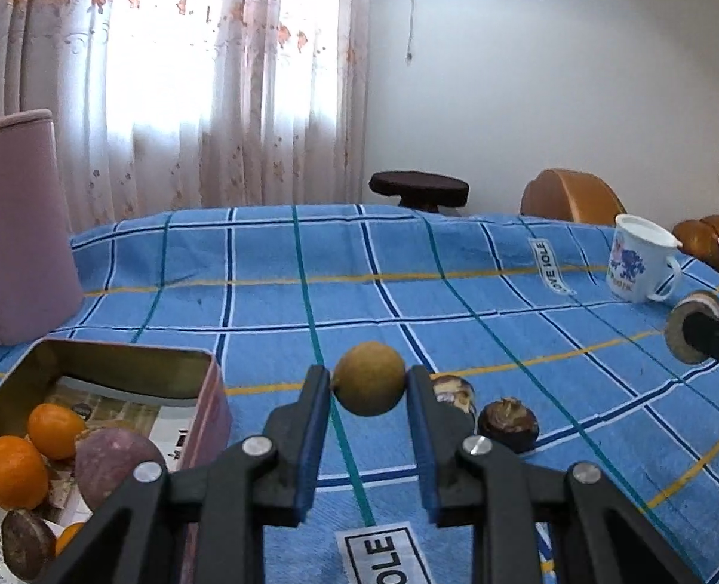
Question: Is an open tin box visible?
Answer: Yep.

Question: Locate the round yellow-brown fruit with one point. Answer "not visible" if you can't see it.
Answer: <369, 378>

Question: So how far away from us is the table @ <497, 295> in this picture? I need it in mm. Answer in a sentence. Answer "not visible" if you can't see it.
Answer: The scene depth at the table @ <497, 295> is 382 mm.

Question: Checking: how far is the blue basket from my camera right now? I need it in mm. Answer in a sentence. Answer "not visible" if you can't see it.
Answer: not visible

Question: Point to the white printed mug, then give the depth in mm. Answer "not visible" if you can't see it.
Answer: <640, 259>, 365 mm

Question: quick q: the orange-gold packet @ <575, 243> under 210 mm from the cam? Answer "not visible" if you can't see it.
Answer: not visible

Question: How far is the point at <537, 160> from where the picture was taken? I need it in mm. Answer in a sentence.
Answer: The camera sees the point at <537, 160> at a depth of 2180 mm.

